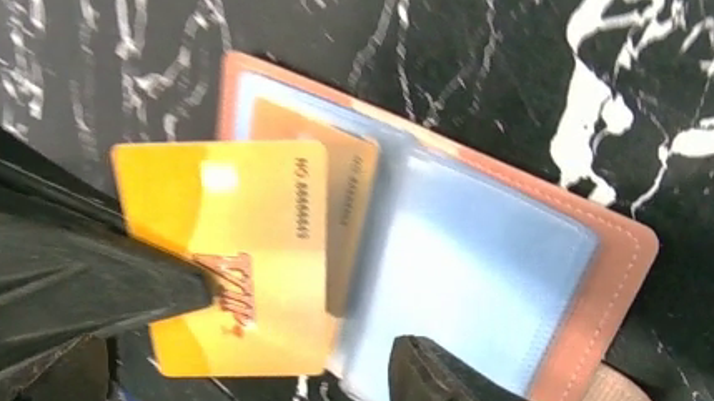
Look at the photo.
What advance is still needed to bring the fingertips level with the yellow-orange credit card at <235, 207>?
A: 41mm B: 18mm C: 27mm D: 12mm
A
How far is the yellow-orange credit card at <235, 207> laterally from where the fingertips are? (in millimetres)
4mm to the left
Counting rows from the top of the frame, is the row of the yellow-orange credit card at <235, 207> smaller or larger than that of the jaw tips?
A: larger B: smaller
B
